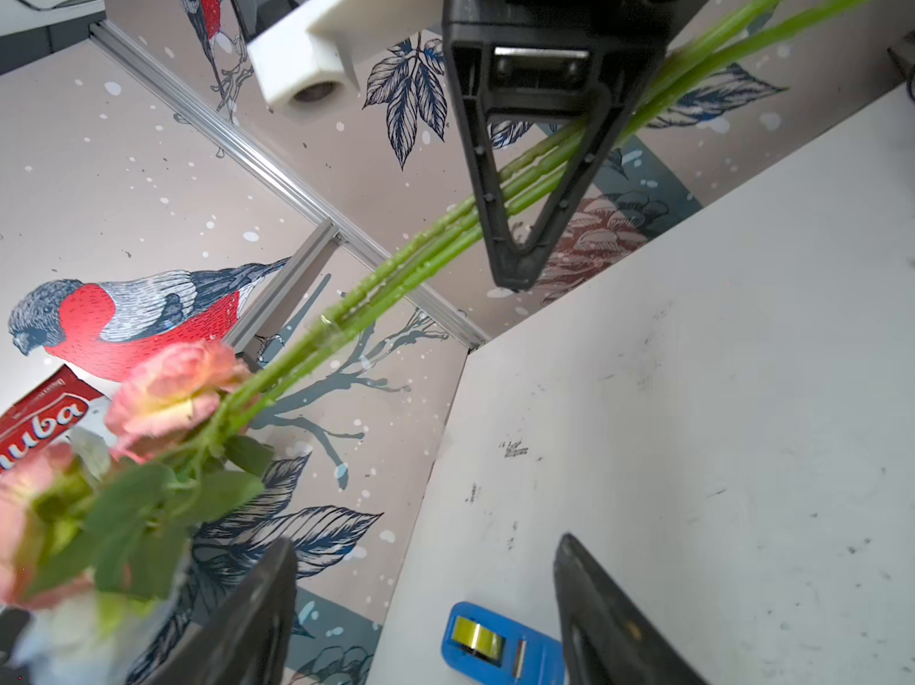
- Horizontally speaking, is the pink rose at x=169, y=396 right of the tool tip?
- no
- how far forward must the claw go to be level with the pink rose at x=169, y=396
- 9.5 centimetres
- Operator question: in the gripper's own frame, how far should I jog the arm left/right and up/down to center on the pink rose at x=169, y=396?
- left 12.3 centimetres, down 2.6 centimetres
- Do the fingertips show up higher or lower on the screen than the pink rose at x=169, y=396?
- lower
